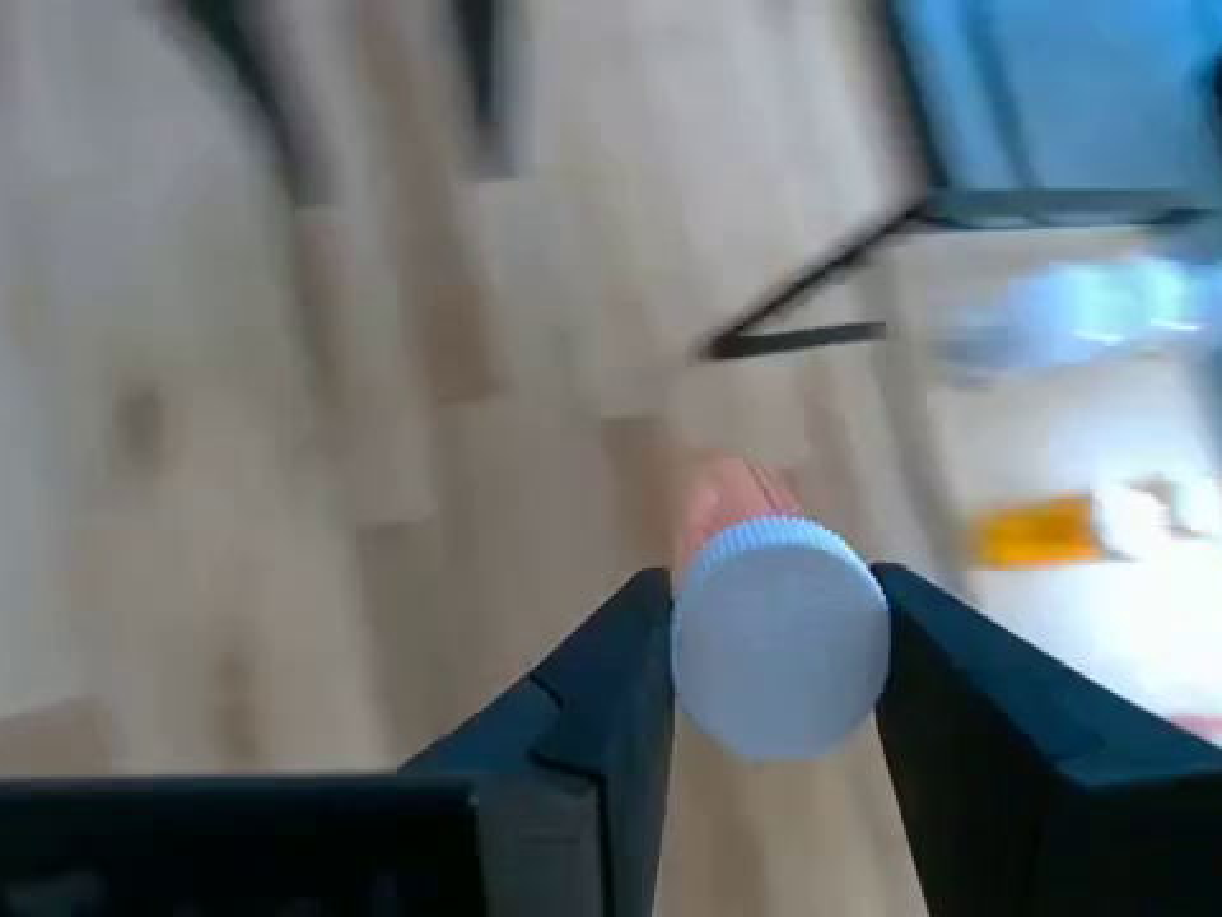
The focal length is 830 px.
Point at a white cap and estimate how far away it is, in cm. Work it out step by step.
Location: (777, 635)
Opposite edges: (781, 518), (781, 757)
Size in pixels = 757 - 518 = 239 px
Real size: about 2.7 cm
Depth = focal length * real size / size in pixels = 830 * 2.7 / 239 = 9.4 cm
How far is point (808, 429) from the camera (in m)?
0.469
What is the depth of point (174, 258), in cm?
33.9
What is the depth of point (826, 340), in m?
0.486
